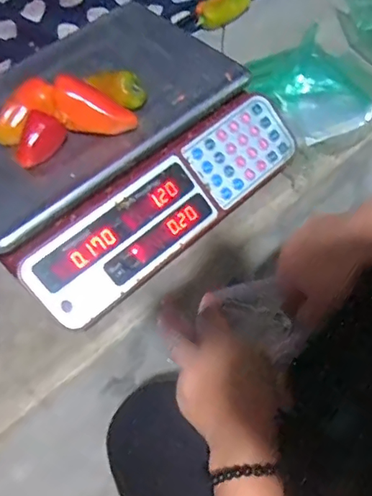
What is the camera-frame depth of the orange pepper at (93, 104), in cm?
52.1
